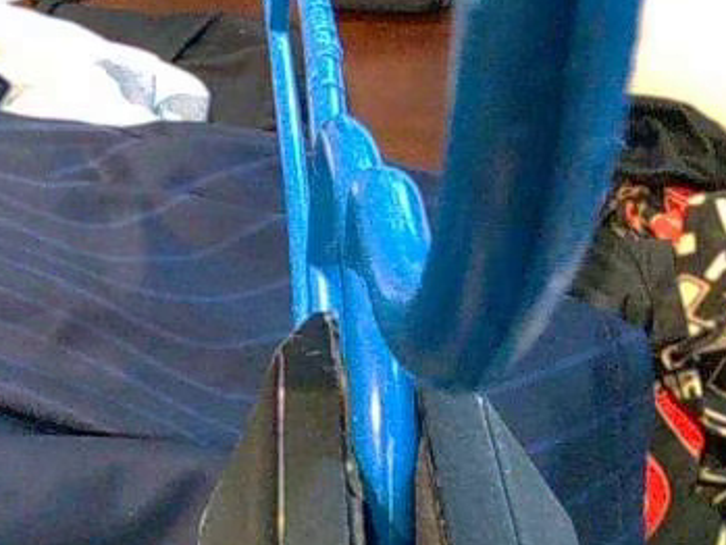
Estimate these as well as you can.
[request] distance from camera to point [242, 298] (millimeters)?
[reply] It's roughly 256 mm from the lens.
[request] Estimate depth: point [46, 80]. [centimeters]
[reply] Looks like 35 cm.
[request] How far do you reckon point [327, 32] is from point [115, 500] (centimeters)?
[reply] approx 13 cm
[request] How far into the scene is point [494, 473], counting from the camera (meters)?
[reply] 0.08 m or so.
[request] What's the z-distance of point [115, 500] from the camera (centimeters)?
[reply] 20 cm from the camera.
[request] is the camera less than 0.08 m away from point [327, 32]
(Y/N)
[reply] N
